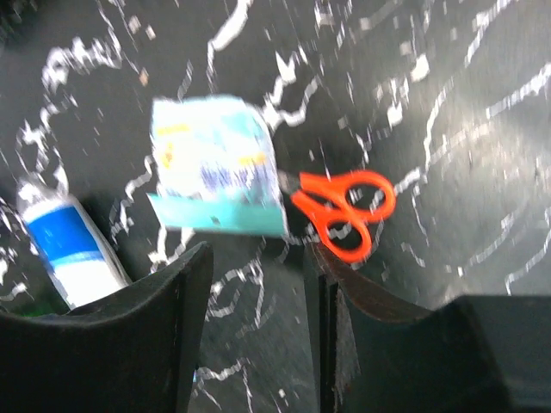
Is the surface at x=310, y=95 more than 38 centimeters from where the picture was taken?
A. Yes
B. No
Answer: B. No
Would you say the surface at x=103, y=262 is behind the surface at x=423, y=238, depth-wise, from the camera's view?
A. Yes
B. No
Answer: A. Yes
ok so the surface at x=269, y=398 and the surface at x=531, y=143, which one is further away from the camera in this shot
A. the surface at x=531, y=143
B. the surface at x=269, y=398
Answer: B. the surface at x=269, y=398
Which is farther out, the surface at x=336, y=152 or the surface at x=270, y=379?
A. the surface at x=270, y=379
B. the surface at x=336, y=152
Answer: A. the surface at x=270, y=379
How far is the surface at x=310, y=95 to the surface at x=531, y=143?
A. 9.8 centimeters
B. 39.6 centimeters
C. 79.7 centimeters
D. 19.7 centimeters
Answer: A. 9.8 centimeters
